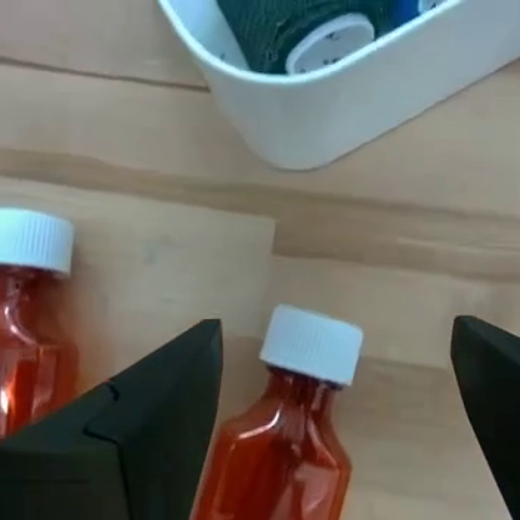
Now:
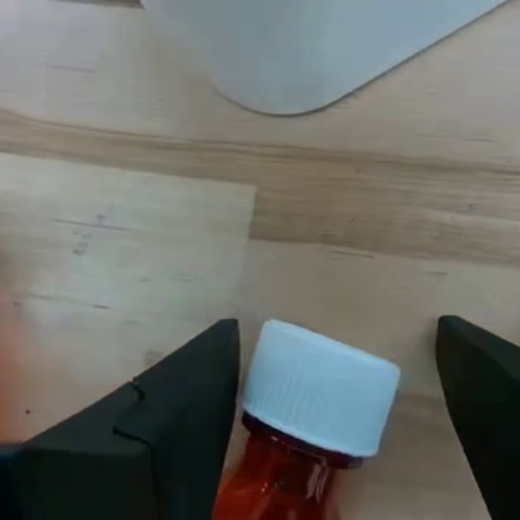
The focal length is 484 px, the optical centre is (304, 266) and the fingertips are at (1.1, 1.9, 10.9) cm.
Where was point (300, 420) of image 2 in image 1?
[300, 362]
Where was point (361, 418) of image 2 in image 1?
[340, 360]
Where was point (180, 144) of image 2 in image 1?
[222, 188]
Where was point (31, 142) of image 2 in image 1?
[114, 183]
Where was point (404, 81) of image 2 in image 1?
[381, 148]
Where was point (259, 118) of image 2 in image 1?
[279, 172]
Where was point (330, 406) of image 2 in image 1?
[319, 354]
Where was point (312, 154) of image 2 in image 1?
[316, 197]
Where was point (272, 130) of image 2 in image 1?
[288, 180]
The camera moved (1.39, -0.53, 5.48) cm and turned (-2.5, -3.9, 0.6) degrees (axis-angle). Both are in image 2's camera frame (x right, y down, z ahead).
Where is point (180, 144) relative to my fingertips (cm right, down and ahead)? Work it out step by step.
Match in image 1: (222, 188)
Lens distortion: small
With the camera's turn undone = (222, 188) rotated by (2.5, 3.9, -0.6) degrees = (254, 168)
Parallax in x = 254 - 180 = 74 px
Pixels from centre = 254 - 304 = -50 px
Depth = (focal length * move right - pixels from centre * move ahead) / parallax = (484 * 1.39 - (-50) * 5.48) / 74 = (672.76 - (-274)) / 74 = 946.76 / 74 = 12.8 cm
Right of the camera = (x - centre x) * depth / focal length = (180 - 304) * 12.8 / 484 = -3.3 cm
Down from the camera = (y - centre y) * depth / focal length = (144 - 266) * 12.8 / 484 = -3.2 cm
From the fingertips = (right, down, depth) - fingertips = (-3.3, -3.2, 12.8) - (1.1, 1.9, 10.9) = (-4.4, -5.1, 1.9) cm
Is that point where the fingertips would close? no
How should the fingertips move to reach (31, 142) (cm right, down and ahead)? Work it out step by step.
Match in image 1: (114, 183)
Lens distortion: small
With the camera's turn undone = (114, 183) rotated by (2.5, 3.9, -0.6) degrees = (149, 165)
Parallax in x = 149 - 31 = 118 px
Pixels from centre = 149 - 304 = -155 px
Depth = (focal length * move right - pixels from centre * move ahead) / parallax = (484 * 1.39 - (-155) * 5.48) / 118 = (672.76 - (-849.4)) / 118 = 1522.16 / 118 = 12.9 cm
Right of the camera = (x - centre x) * depth / focal length = (31 - 304) * 12.9 / 484 = -7.3 cm
Down from the camera = (y - centre y) * depth / focal length = (142 - 266) * 12.9 / 484 = -3.3 cm
From the fingertips = (right, down, depth) - fingertips = (-7.3, -3.3, 12.9) - (1.1, 1.9, 10.9) = (-8.4, -5.2, 2.0) cm
Is that point where the fingertips would close? no
